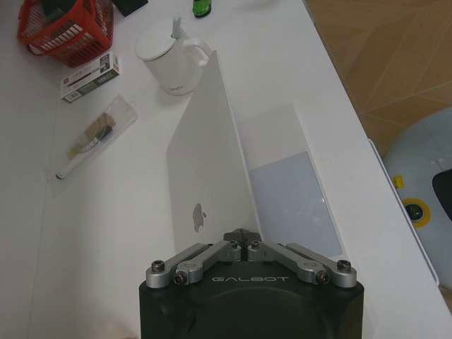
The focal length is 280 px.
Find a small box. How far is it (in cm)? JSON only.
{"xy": [90, 77], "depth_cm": 60.1}
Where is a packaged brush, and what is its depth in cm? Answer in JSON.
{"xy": [95, 138], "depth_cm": 53.1}
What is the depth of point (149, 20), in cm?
63.4
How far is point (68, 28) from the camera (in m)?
0.57
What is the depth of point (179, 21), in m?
0.40
